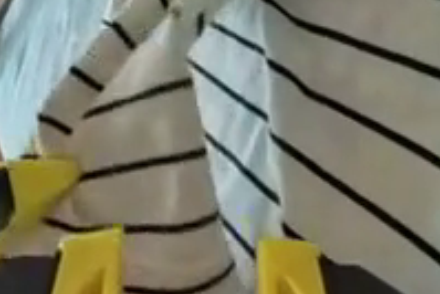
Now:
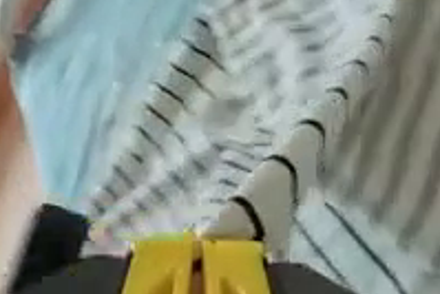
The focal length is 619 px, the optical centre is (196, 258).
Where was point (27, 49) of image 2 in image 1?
out of view
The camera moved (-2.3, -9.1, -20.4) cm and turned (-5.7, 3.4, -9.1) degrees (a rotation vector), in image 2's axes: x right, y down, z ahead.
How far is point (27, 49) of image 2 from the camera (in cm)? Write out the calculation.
In image 1: out of view, so can't triangulate
Estimated depth ≈ 119.3 cm
